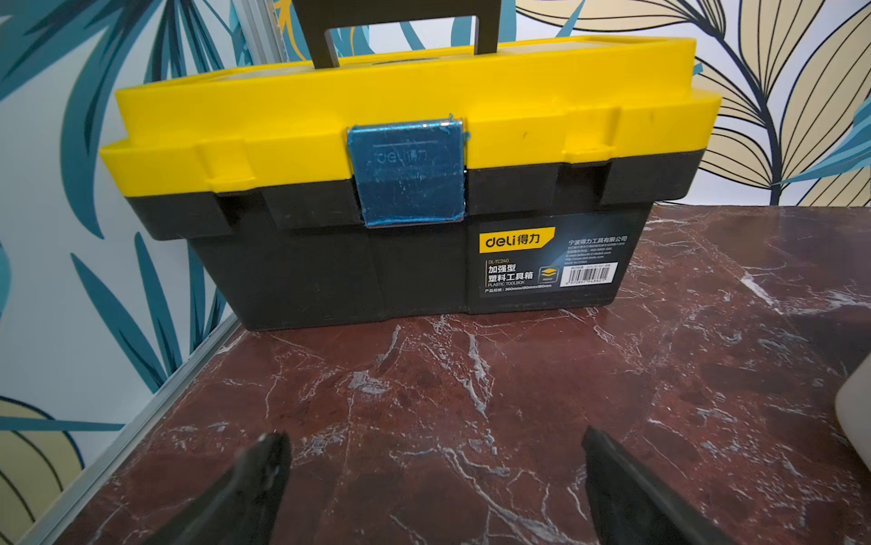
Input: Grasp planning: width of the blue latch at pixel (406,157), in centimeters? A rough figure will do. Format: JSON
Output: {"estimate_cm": 6}
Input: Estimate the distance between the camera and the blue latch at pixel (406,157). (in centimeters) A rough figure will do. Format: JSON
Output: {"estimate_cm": 17}
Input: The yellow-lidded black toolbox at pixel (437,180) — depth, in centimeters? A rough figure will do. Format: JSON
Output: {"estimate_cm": 18}
